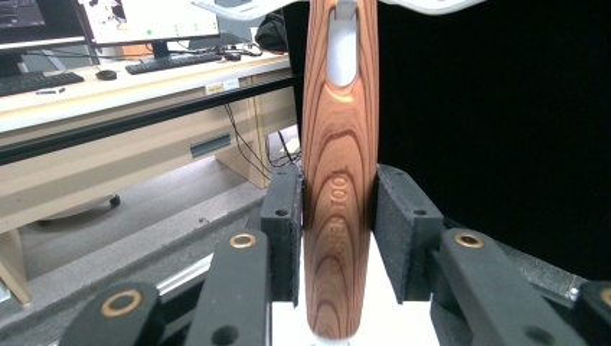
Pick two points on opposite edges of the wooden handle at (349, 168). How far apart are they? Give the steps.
True size ~ 2.3 cm
Edge pixels: (304, 167), (375, 170)
Apparent size = sqrt((375 - 304)**2 + (170 - 167)**2) = 71 px
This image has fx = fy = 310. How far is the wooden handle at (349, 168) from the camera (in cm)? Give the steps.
Distance = focal length * true size / apparent size = 310 * 2.3 / 71 = 10.0 cm
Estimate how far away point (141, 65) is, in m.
1.440
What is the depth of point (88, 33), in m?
1.351
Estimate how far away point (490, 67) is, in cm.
72.1
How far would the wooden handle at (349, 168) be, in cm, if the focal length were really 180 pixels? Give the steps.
Distance = focal length * true size / apparent size = 180 * 2.3 / 71 = 5.8 cm
